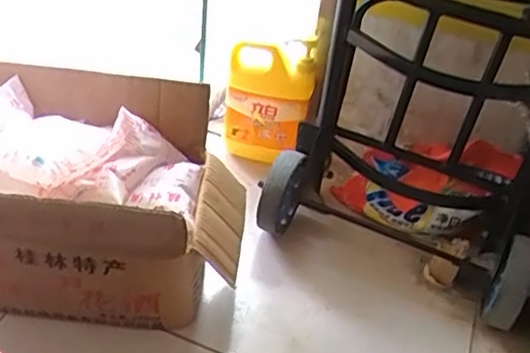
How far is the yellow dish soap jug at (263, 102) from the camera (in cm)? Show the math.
Opposite edges: (267, 42), (267, 163)
Actual size ≈ 21.2 cm
Size in pixels = 163 - 42 = 121 px
Focal length ≈ 610 px
Depth = focal length * actual size / size in pixels = 610 * 21.2 / 121 = 106.9 cm
